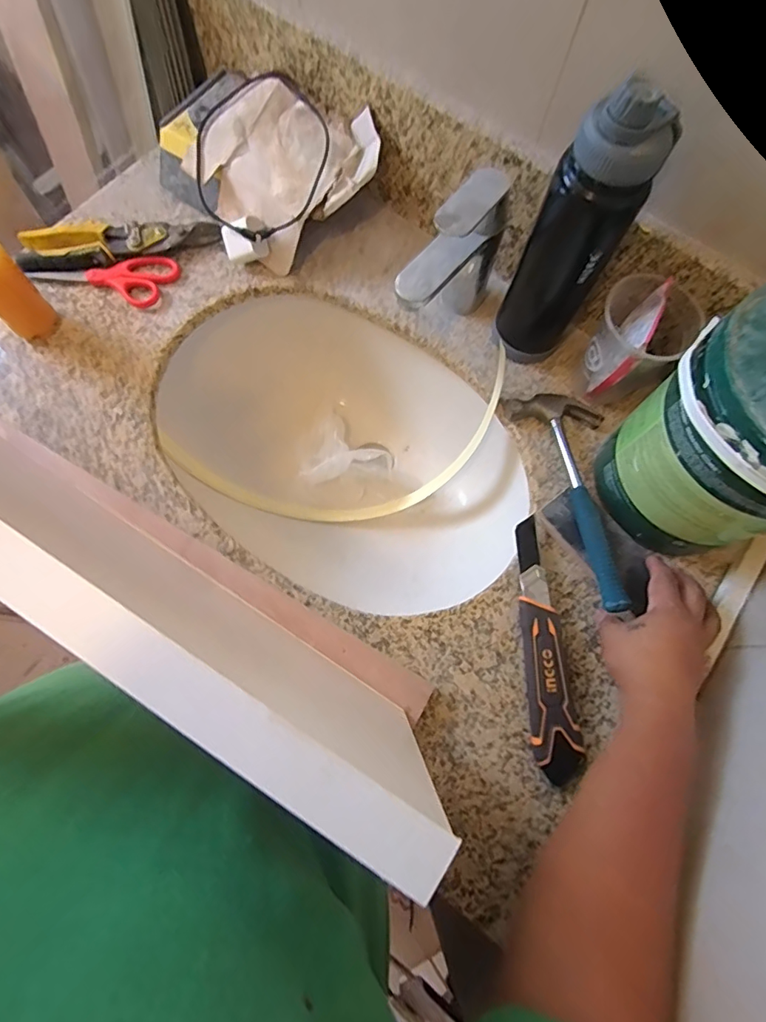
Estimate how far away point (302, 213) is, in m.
0.553
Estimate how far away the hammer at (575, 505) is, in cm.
52.3
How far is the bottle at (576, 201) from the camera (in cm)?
47.4
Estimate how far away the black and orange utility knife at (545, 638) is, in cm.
48.5
